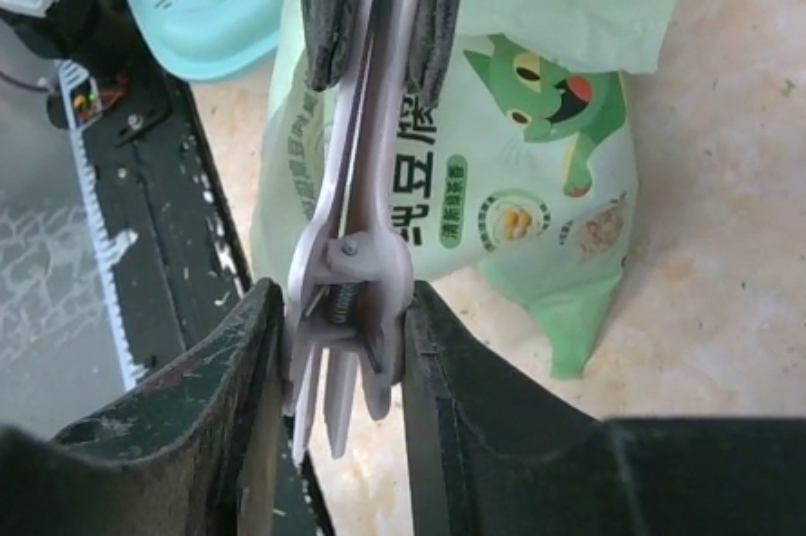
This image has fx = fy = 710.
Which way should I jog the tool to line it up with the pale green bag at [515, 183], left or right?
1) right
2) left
1)
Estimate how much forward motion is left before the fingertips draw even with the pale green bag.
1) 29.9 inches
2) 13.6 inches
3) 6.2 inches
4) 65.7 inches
3)
